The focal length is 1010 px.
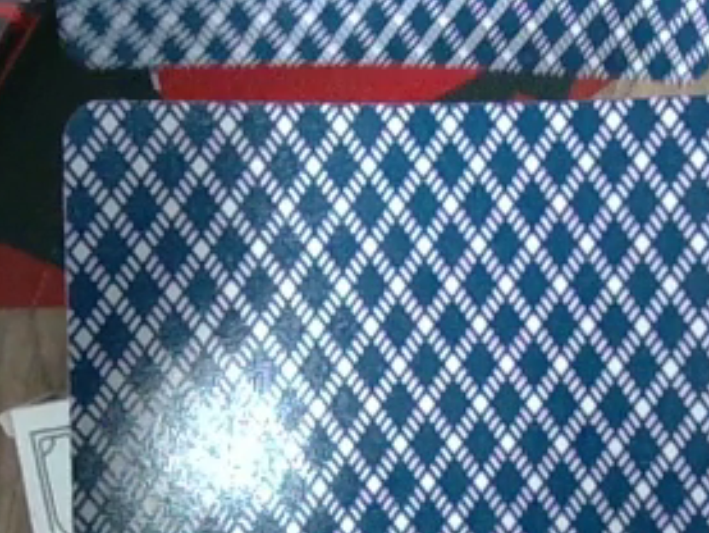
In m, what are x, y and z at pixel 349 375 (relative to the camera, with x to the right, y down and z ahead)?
(0.000, 0.008, 0.074)

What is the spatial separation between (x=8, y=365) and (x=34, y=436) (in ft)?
0.10

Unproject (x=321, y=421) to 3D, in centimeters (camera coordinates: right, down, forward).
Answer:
(-0.2, 1.1, 7.4)

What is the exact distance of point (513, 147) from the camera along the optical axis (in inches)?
2.89

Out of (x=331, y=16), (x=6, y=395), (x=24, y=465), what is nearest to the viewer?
(x=331, y=16)

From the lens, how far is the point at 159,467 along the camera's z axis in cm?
7.4

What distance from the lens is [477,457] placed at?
0.237 ft

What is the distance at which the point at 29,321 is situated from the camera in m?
0.27

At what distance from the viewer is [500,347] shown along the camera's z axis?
72mm

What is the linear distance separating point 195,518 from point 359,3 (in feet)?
0.16

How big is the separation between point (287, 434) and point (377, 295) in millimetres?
12

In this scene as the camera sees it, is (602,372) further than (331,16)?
No

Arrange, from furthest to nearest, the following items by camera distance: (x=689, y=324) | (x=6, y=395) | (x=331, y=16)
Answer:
(x=6, y=395)
(x=331, y=16)
(x=689, y=324)

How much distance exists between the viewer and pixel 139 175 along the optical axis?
0.07m

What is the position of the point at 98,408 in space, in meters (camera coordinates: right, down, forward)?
(-0.018, 0.010, 0.075)

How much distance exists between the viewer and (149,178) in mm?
75

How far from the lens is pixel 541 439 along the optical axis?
7.1 centimetres

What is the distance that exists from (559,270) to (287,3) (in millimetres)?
41

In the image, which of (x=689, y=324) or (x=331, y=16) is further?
(x=331, y=16)

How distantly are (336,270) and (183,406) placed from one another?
0.01 metres

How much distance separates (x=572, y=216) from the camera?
0.236ft

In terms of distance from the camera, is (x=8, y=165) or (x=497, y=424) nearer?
(x=497, y=424)
